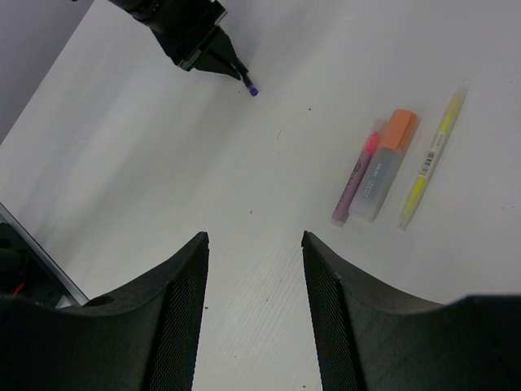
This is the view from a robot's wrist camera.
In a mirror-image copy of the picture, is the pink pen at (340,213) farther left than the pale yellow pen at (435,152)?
no
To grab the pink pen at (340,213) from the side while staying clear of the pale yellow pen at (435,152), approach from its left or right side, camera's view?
left
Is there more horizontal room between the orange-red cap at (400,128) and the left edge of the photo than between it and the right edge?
yes
